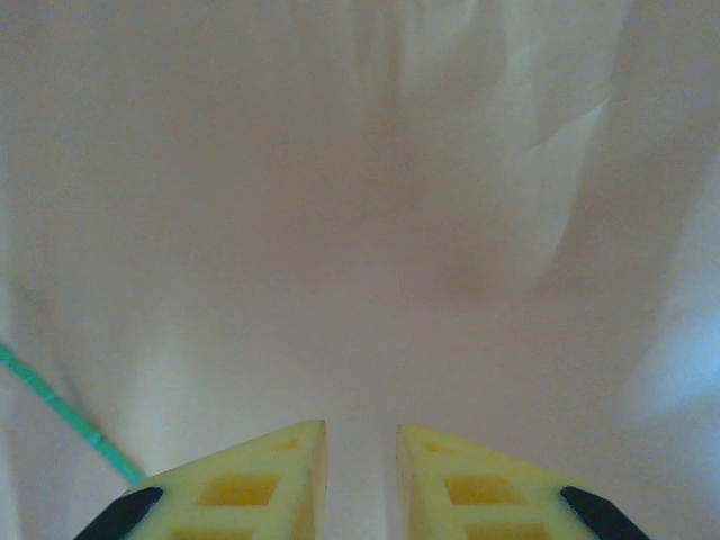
Who is nearer to the camera, the point at <511, 488> or the point at <422, 402>?
(1) the point at <422, 402>
(2) the point at <511, 488>
2
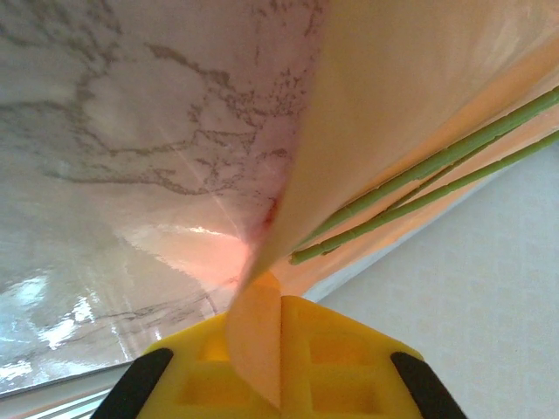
Who is nearer to the camera, the point at <430, 326> or the point at <396, 168>?
(1) the point at <430, 326>
(2) the point at <396, 168>
2
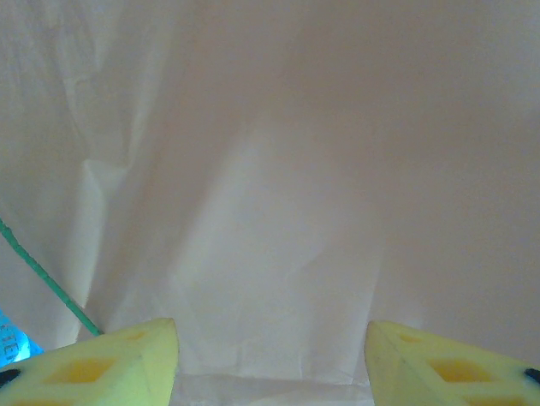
Who is nearer to the camera, the point at <59, 356> or the point at <179, 367>?
(1) the point at <59, 356>
(2) the point at <179, 367>
1
